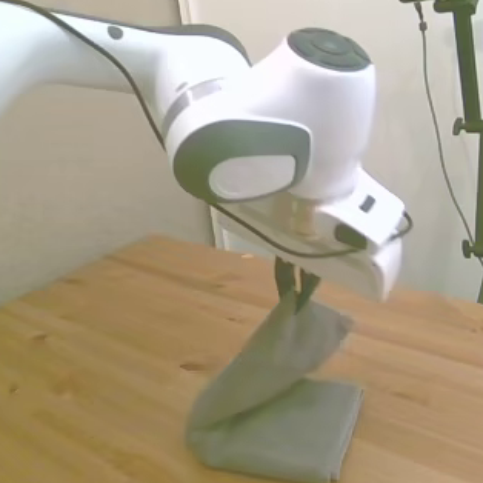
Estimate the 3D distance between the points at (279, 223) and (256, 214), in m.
0.027
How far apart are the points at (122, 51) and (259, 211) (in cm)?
21.6
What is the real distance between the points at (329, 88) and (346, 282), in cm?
23.0
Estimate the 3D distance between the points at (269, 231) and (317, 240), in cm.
5.5
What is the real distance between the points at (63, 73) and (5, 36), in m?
0.097
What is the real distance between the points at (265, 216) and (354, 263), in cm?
10.2
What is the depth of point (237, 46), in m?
0.549
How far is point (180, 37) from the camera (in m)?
0.536
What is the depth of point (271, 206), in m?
0.573
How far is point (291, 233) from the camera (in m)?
0.609
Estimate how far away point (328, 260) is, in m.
0.601
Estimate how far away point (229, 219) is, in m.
0.652
